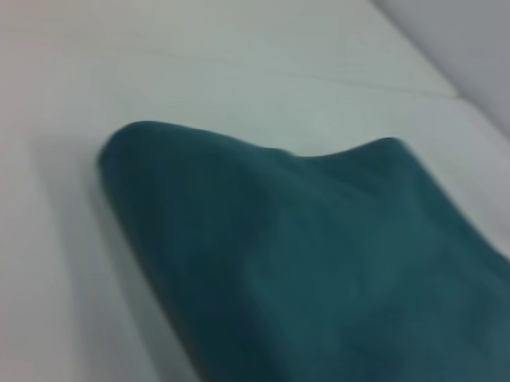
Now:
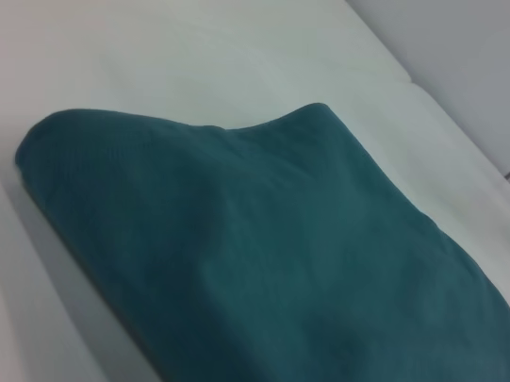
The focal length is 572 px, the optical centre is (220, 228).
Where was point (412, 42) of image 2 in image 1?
[466, 53]
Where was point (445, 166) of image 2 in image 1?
[509, 190]
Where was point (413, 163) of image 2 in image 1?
[474, 191]
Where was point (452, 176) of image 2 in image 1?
out of view
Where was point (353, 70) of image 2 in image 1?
[403, 89]
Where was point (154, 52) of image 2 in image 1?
[190, 98]
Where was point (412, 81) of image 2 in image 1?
[467, 94]
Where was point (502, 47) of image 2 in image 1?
out of view
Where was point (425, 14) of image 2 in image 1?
[479, 23]
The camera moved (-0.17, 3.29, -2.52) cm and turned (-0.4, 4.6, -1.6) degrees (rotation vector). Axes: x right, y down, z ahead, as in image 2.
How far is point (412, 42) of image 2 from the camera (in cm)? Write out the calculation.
Same point in image 1: (466, 53)
Lens distortion: small
With the camera's turn undone = (466, 53) rotated by (0.4, -4.6, 1.6) degrees = (418, 60)
Disparity in y = 60 − 42 = 18 px
Pixels from centre = 60 − 228 = -168 px
Depth = (focal length × move down − pixels from centre × move ahead) / disparity = (572 × 3.29 − (-168) × (-2.52)) / 18 = (1881.88 − 423.36) / 18 = 1458.52 / 18 = 81.0 cm
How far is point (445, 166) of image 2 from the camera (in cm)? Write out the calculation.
Same point in image 1: (509, 190)
Lens distortion: small
With the camera's turn undone = (509, 190) rotated by (0.4, -4.6, 1.6) degrees = (455, 195)
Disparity in y = 195 − 166 = 29 px
Pixels from centre = 195 − 228 = -33 px
Depth = (focal length × move down − pixels from centre × move ahead) / disparity = (572 × 3.29 − (-33) × (-2.52)) / 29 = (1881.88 − 83.16) / 29 = 1798.72 / 29 = 62.0 cm
